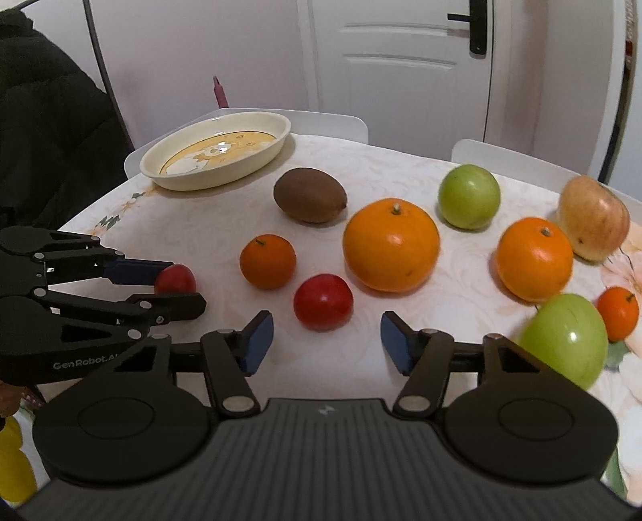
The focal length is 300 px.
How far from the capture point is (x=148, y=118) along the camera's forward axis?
0.72 meters

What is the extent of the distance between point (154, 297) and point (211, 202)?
0.16 meters

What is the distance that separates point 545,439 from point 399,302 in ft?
0.47

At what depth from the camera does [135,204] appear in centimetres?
30.4

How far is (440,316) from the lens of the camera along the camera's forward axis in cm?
16.6

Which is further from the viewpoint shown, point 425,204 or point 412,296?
point 425,204

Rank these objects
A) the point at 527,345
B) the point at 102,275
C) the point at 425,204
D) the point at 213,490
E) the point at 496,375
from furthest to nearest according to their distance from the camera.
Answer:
the point at 425,204 → the point at 102,275 → the point at 527,345 → the point at 496,375 → the point at 213,490

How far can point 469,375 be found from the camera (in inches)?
5.01

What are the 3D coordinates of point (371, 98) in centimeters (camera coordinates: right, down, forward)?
(20.2, -63.3, 116.0)

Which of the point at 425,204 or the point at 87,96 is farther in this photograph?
the point at 87,96

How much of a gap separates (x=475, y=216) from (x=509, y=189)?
98 mm

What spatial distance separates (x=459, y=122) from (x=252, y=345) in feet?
3.88

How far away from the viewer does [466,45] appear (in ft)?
2.62

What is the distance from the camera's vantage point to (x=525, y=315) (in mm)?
157

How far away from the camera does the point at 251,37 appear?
90.5cm

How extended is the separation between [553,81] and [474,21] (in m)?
0.41

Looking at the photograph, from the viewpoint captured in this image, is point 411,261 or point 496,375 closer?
point 496,375

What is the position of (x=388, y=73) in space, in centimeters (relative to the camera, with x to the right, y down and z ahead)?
(25.7, -69.9, 104.8)

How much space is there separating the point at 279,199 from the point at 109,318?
0.16 m

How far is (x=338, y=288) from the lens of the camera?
16.0cm

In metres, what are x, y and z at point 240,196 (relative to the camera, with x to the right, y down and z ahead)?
(-0.084, -0.050, 0.290)

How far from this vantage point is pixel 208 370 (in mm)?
71

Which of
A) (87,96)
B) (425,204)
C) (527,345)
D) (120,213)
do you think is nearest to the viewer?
(527,345)
